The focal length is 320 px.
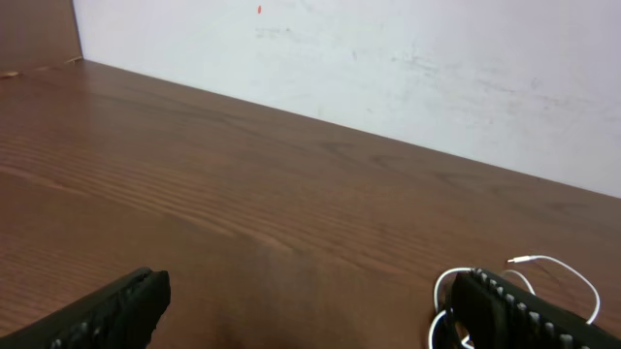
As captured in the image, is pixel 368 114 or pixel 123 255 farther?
pixel 368 114

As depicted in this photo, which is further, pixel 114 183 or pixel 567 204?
pixel 567 204

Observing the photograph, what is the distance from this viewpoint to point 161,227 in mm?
310

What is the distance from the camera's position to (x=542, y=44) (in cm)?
49.1

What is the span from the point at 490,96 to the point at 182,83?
0.565m

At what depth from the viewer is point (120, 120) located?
0.456 meters

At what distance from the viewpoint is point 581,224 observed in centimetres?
48.7

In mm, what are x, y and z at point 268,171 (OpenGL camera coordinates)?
(-61, 5, -429)

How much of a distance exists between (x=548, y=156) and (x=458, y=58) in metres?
0.259

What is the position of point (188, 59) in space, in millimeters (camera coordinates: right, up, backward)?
(-231, 215, -583)

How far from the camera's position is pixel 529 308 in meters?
0.067

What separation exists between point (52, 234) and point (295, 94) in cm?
42.1

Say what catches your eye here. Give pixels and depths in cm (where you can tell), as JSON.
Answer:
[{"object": "pale wall", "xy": [388, 58], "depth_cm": 53.3}, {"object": "cables", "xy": [526, 259]}]

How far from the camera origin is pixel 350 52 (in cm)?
53.7

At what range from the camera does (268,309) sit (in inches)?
10.30

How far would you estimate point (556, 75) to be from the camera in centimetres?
50.9

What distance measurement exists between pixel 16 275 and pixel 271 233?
0.681ft

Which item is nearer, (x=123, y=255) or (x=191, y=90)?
(x=123, y=255)
